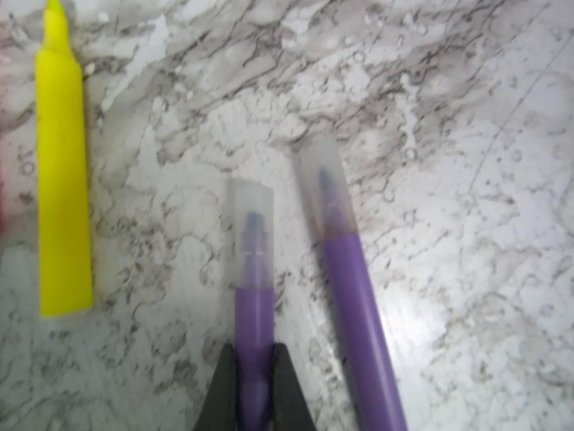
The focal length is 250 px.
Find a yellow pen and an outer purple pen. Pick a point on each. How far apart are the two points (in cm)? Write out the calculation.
Yellow pen: at (63, 197), depth ≈ 9.1 cm
Outer purple pen: at (379, 417), depth ≈ 8.8 cm
Offset across the image ≈ 13.7 cm
Depth offset = 9.1 - 8.8 = 0.3 cm
Total distance = √(offset across the image² + depth offset²) = √(13.7² + 0.3²) = 13.7 cm
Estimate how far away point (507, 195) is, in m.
0.108
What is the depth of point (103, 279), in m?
0.100
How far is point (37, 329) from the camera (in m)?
0.097
